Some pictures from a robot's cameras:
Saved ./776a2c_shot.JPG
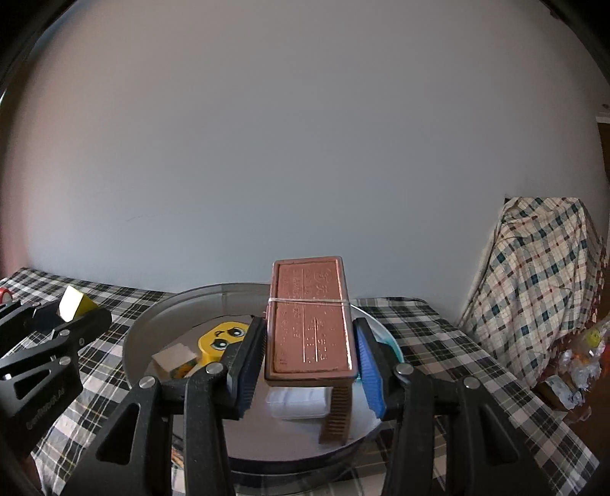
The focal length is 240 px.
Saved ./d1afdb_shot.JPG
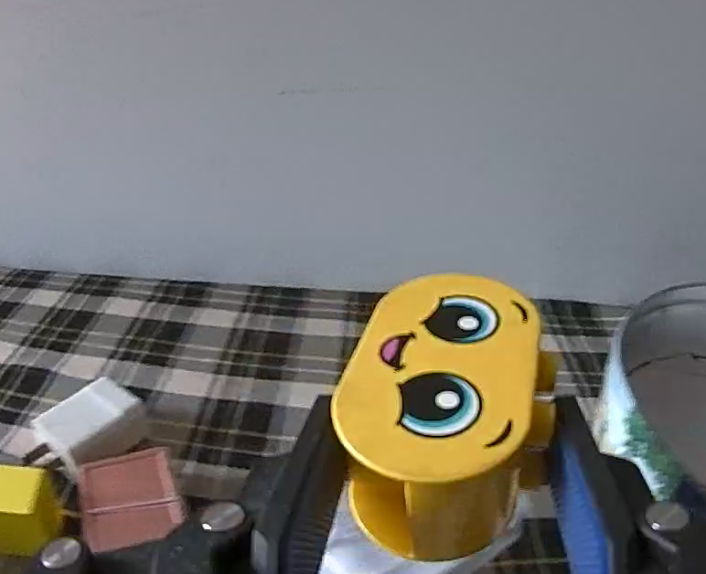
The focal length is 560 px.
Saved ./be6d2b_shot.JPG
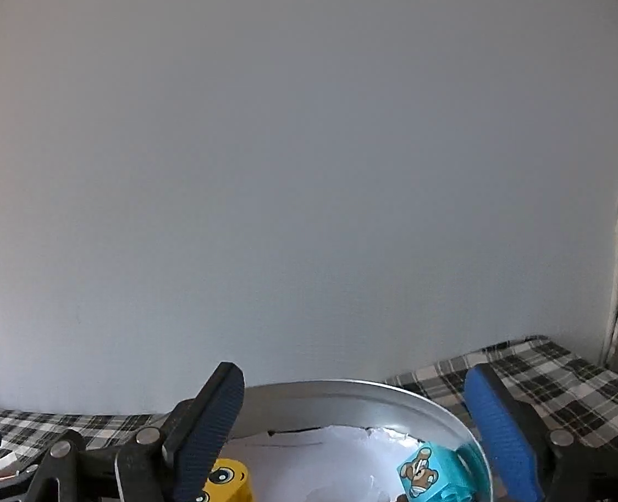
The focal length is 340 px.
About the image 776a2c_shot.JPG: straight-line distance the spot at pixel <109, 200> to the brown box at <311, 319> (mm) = 477
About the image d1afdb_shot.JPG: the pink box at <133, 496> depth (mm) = 201
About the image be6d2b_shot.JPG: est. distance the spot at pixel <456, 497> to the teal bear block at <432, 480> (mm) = 19
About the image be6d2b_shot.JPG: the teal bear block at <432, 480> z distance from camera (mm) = 152
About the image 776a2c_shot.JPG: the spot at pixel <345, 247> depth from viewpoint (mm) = 425
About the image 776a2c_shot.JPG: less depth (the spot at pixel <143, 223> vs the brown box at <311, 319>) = brown box at <311, 319>
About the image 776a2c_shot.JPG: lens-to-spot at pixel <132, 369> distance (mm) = 137
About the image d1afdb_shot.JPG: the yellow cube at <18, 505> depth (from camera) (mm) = 174
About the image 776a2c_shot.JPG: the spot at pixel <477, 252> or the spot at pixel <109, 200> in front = spot at pixel <109, 200>
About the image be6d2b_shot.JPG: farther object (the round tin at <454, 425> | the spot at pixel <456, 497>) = round tin at <454, 425>
